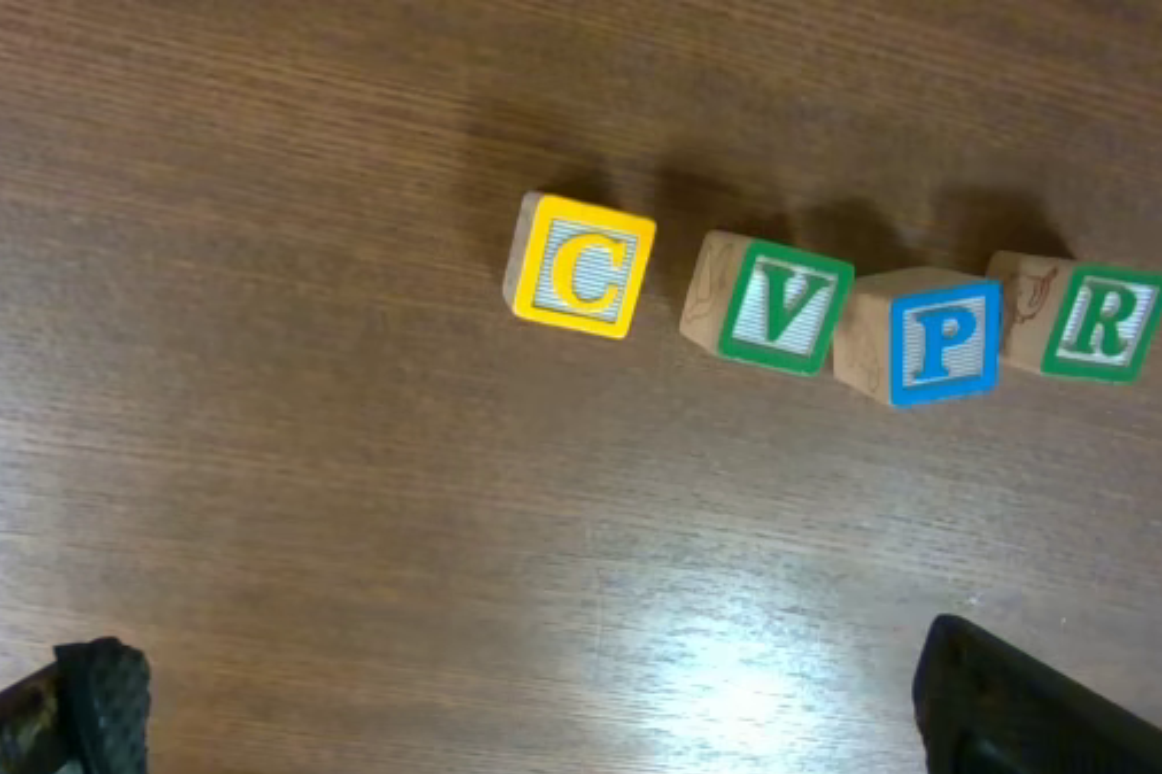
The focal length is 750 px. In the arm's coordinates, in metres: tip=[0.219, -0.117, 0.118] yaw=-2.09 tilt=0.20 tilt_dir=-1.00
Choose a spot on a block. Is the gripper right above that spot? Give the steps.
Block: pixel (582, 242)
Going straight down, the gripper lands at: (465, 407)
Gap right in the picture ≈ 0.026 m
Gap up in the picture ≈ 0.048 m
Picture right, in the arm's axes = (cos(yaw), sin(yaw)) = (cos(-2.09), sin(-2.09)) = (-0.496, -0.868)
Picture up, in the arm's axes = (-sin(yaw), cos(yaw)) = (0.868, -0.496)
Move = gap right * picture right + gap up * picture up = 0.026 * (-0.496, -0.868) + 0.048 * (0.868, -0.496) = (0.029, -0.046) m
New position = tip + move = (0.219, -0.117) + (0.029, -0.046) = (0.248, -0.163) m
Length of the move = sqrt(0.029^2 + (-0.046)^2) = 0.054 m
Lined up (within 0.02 m)? 0.054 >= 0.02, so no
